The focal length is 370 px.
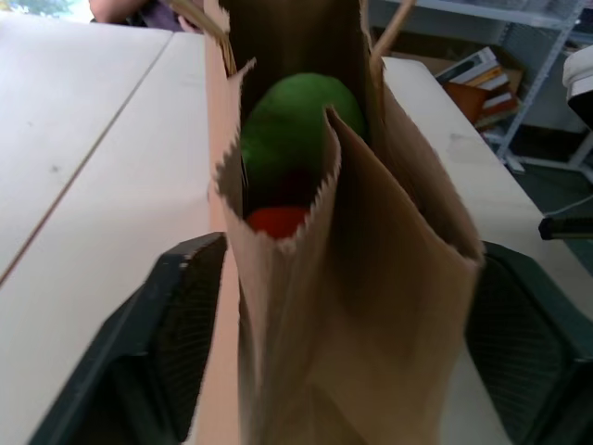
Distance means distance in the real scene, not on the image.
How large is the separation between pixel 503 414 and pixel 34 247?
0.822ft

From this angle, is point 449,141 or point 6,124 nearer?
point 6,124

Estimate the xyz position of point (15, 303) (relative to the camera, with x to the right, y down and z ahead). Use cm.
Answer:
(-15.0, 4.3, 19.2)

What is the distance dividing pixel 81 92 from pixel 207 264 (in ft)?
1.23

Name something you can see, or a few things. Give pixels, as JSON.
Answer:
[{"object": "light green plush toy", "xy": [294, 125]}]

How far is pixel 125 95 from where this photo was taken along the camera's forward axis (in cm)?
37.1

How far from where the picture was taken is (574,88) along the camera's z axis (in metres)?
0.18

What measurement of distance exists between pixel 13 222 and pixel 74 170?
6.2 centimetres

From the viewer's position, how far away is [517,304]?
0.219ft

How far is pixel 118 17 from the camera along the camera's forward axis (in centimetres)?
88.5

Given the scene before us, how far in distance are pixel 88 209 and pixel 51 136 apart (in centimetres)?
10.5

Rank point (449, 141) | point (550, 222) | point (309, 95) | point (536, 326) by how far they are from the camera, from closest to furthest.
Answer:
point (536, 326)
point (309, 95)
point (550, 222)
point (449, 141)

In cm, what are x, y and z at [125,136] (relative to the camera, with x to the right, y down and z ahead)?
(-14.9, -7.5, 31.7)

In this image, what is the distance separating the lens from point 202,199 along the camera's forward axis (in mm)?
270

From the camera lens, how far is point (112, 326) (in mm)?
61

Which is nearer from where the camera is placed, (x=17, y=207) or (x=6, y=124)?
(x=17, y=207)

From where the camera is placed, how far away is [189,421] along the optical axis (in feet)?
0.23

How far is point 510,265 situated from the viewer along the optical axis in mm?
71
